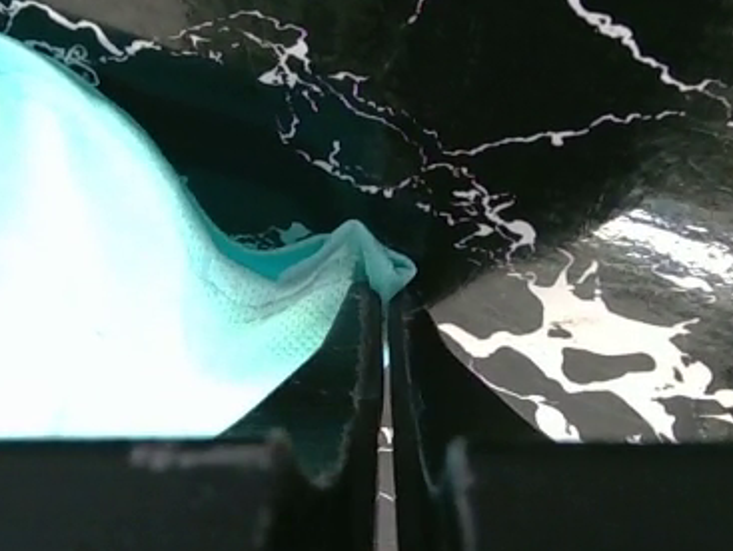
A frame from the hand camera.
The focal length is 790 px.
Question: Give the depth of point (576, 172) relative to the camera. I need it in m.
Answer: 0.116

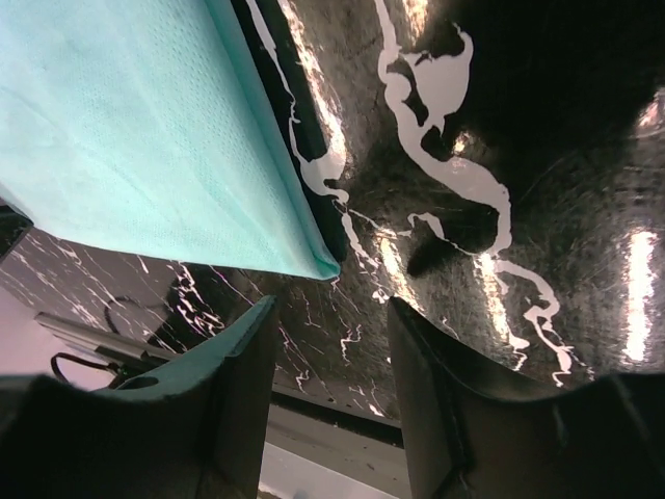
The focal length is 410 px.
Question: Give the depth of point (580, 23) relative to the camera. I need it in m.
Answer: 0.075

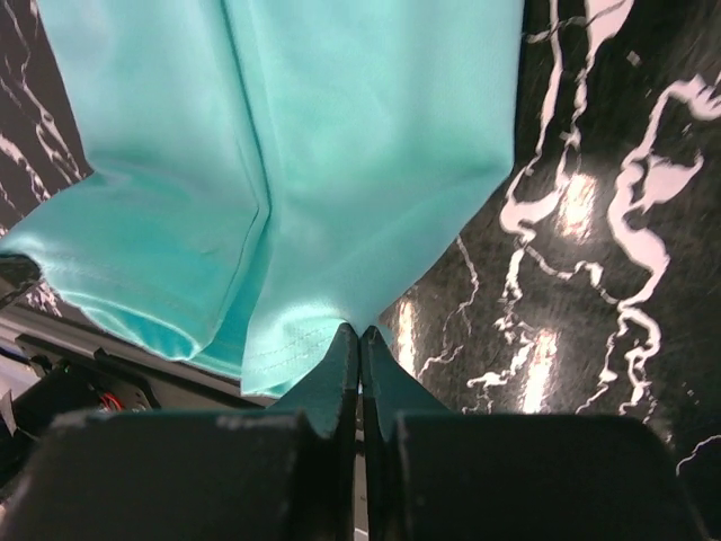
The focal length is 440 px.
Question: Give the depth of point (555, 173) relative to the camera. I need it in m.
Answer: 0.166

